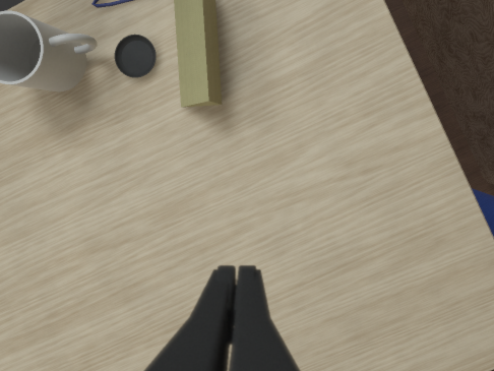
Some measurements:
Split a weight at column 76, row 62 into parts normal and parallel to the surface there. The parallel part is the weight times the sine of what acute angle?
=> ~90 deg
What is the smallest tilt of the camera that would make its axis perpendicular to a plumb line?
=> ~79 deg
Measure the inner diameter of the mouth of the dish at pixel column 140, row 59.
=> ~5 cm
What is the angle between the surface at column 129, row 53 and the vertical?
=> ~90 deg
